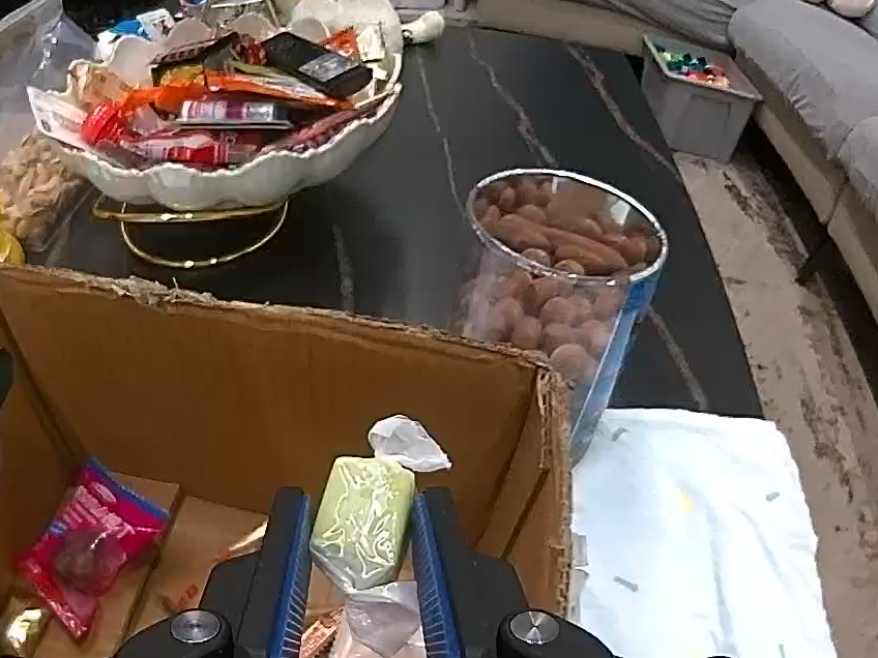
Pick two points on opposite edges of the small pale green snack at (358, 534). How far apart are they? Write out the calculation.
Physical size ≈ 2.6 cm
Edges: (347, 590), (374, 457)
Size in the image = sqrt((374 - 347)^2 + (590 - 457)^2) = 136 px
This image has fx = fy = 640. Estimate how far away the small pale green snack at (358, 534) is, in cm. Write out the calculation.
Distance = focal length * physical size / size in the image = 640 * 2.6 / 136 = 12.2 cm
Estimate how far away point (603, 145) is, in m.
0.628
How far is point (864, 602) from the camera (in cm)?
62.4
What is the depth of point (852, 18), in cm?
137.9
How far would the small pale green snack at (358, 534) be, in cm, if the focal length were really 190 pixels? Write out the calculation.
Distance = focal length * physical size / size in the image = 190 * 2.6 / 136 = 3.6 cm
